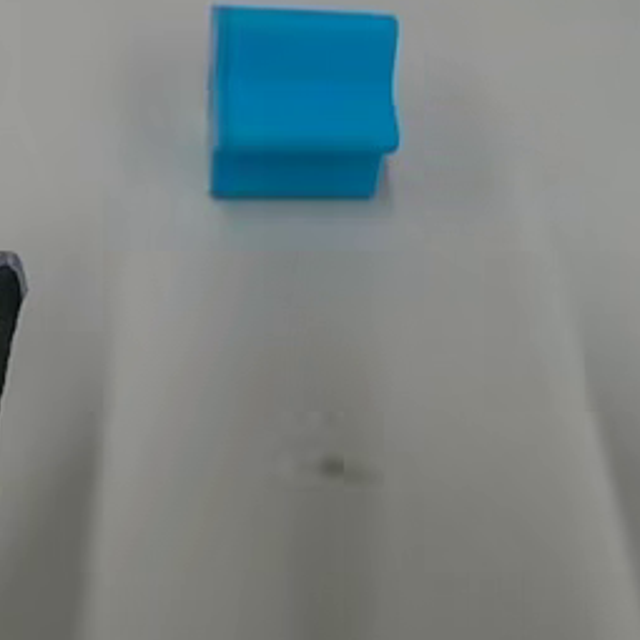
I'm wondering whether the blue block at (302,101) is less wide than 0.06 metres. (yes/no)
Yes
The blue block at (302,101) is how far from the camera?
Around 0.155 metres
